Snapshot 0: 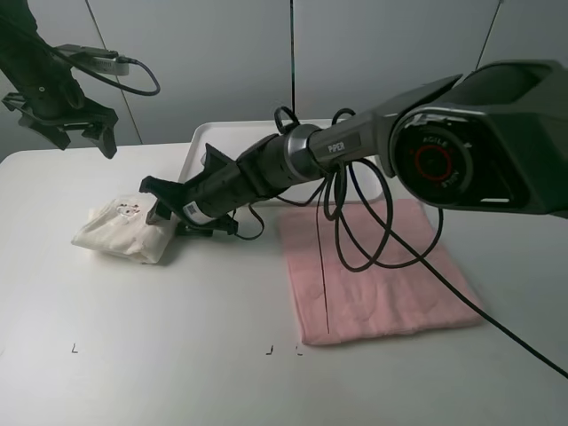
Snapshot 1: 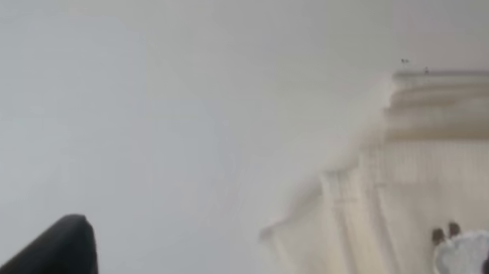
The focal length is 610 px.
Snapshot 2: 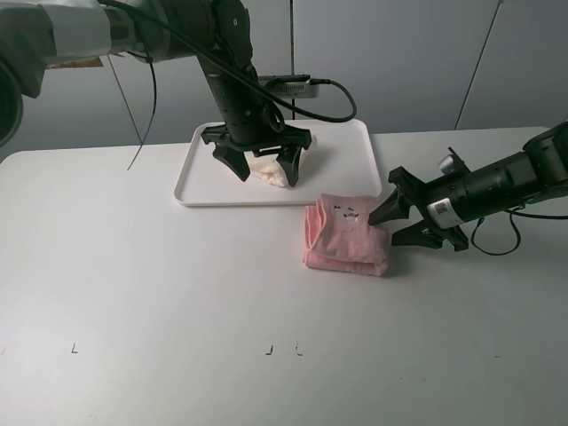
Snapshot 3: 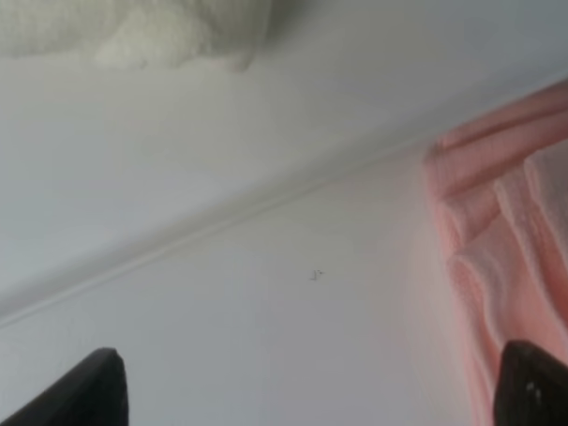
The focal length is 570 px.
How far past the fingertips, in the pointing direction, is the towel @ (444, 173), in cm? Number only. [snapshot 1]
9
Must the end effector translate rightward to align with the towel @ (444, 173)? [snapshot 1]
Yep
